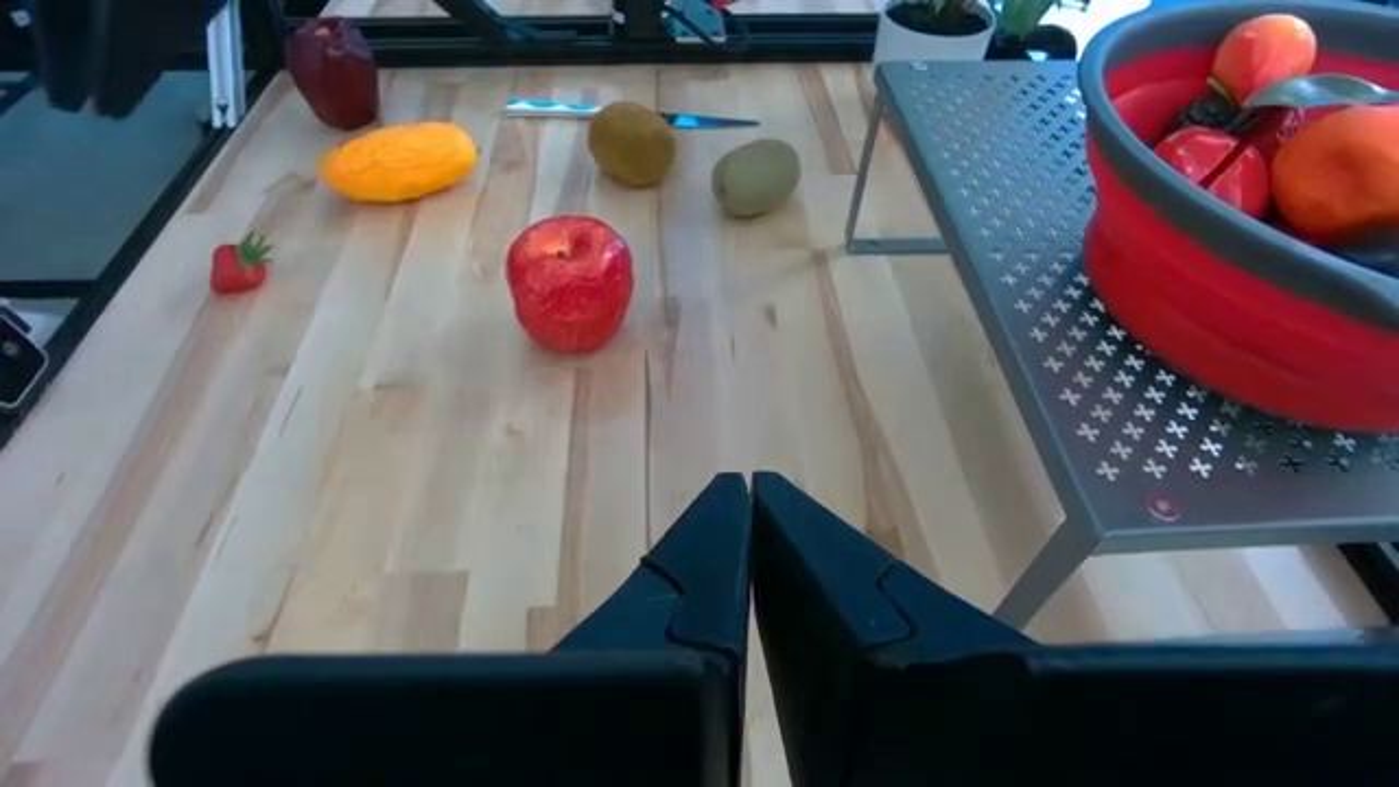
(1) Can the hand, opened 10 centimeters, get around the red apple at column 571, row 278?
Solution: Yep
(2) Who's closer to the camera, the red apple at column 571, row 278 or the strawberry at column 241, row 261?
Solution: The red apple is closer.
